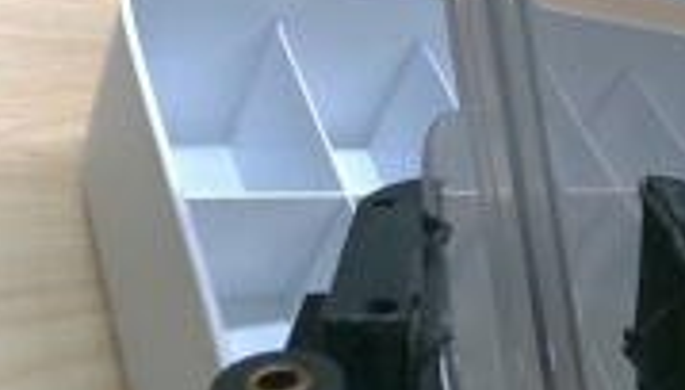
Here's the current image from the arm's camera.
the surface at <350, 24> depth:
29.7 cm
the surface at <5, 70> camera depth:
29.8 cm
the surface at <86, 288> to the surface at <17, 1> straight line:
12.2 cm
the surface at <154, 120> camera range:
21.0 cm
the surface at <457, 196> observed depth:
11.2 cm
